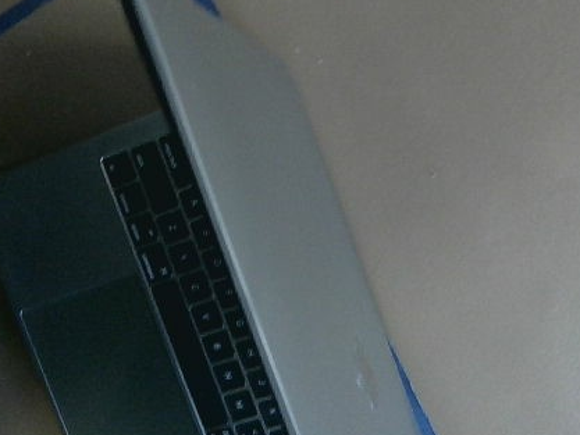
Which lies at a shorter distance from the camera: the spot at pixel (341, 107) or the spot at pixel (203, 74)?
The spot at pixel (203, 74).
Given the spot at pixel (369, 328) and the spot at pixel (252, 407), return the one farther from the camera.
The spot at pixel (252, 407).
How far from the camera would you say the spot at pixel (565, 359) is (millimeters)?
355 millimetres.
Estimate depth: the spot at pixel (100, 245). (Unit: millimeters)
395 millimetres.
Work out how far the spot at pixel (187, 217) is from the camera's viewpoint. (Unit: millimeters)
382 millimetres.
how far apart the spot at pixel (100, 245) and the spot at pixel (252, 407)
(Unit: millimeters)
135 millimetres.
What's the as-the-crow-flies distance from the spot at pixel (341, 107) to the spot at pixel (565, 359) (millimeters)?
186 millimetres.
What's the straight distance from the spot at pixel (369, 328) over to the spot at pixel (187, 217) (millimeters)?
130 millimetres.
